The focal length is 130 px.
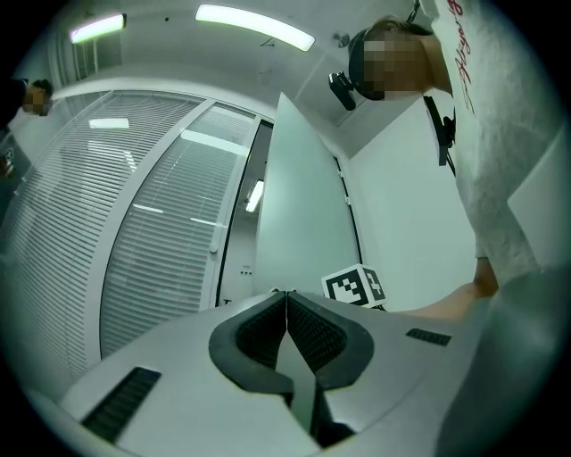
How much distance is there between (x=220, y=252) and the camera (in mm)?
479

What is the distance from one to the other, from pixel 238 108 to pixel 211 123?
0.365 meters

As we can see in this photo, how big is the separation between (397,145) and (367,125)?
104.8 cm

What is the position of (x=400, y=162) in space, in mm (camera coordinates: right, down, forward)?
(998, -554, 896)

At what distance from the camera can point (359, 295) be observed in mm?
158

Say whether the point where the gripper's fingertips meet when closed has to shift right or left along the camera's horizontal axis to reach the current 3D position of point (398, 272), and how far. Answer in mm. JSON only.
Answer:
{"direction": "right", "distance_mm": 802}

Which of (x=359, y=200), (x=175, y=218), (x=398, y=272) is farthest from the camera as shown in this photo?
(x=359, y=200)

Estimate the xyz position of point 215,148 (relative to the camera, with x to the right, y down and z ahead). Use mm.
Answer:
(-396, -442, 651)

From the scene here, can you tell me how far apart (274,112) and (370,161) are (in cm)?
110.8

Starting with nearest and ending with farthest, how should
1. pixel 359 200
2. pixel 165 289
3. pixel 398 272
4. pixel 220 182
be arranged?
pixel 165 289 < pixel 220 182 < pixel 398 272 < pixel 359 200

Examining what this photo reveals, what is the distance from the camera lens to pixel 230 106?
2.814 feet

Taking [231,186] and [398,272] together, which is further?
[398,272]

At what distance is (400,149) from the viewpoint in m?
0.896

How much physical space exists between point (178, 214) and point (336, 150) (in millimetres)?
1580

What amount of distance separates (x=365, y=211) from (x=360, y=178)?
1.393 ft

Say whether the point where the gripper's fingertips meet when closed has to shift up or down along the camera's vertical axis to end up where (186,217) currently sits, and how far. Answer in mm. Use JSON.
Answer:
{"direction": "up", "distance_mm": 90}

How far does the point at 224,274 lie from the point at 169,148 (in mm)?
711

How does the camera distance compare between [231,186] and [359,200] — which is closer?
[231,186]

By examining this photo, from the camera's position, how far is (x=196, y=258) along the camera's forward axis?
438mm

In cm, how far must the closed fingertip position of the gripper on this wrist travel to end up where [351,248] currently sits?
84.9

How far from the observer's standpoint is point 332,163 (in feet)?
3.795

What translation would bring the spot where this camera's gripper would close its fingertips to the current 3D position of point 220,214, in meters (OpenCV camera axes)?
(-0.278, -0.103, 0.421)

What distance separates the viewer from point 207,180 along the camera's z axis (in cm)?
56.5

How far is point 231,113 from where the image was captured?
84.0cm

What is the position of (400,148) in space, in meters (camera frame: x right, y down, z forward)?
(1.039, -0.706, 0.896)

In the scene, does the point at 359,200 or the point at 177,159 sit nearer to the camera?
the point at 177,159

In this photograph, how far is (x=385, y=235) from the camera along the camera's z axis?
0.934 m
